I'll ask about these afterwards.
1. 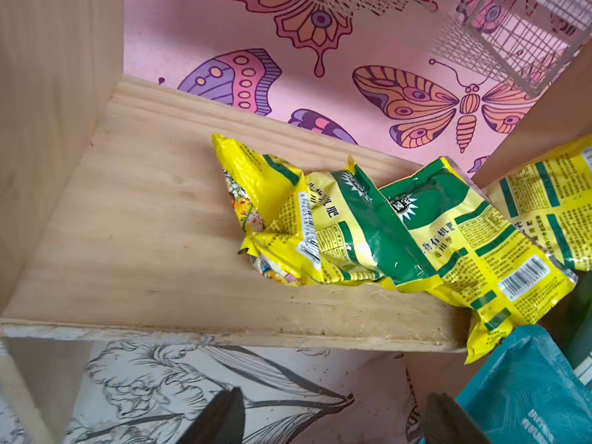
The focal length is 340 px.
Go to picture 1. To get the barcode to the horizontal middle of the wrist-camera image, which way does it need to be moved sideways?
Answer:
left
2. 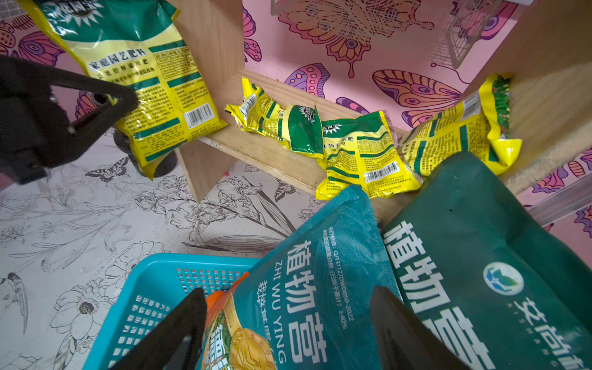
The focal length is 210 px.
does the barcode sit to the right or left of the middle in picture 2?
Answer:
left
